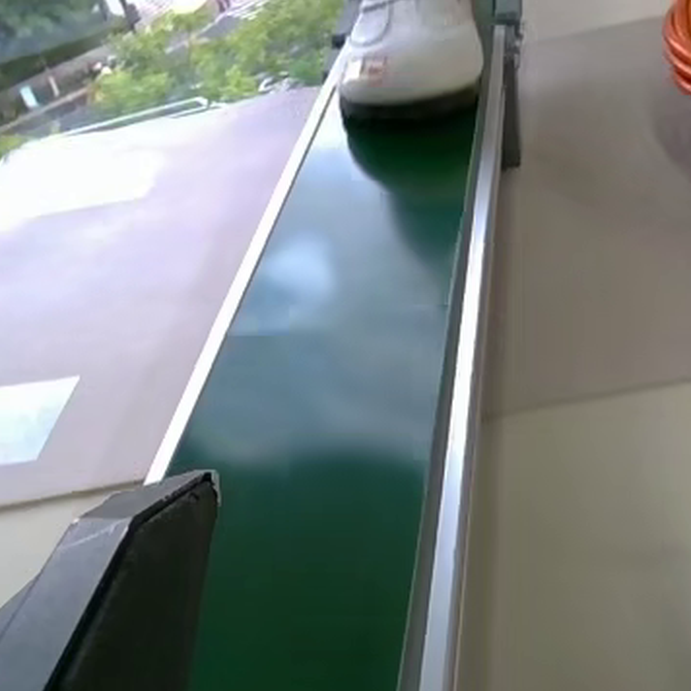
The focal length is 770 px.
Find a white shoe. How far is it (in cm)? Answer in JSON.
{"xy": [416, 47], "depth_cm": 34.8}
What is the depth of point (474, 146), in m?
0.329
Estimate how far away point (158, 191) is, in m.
0.504
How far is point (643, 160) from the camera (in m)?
0.416
